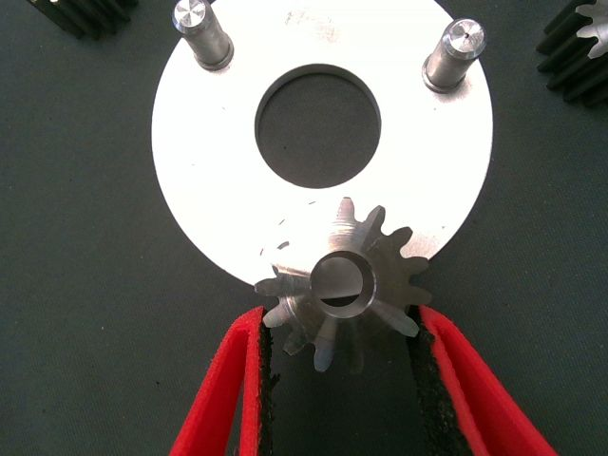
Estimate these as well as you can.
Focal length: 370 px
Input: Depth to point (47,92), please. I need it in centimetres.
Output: 15.7 cm
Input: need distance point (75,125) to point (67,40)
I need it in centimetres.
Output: 3.9 cm
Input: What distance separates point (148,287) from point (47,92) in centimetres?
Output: 9.6 cm
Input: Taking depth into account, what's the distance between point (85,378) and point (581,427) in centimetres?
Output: 19.9 cm
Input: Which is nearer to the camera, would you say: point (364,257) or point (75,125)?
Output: Point (364,257)
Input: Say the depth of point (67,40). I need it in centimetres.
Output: 15.9 cm
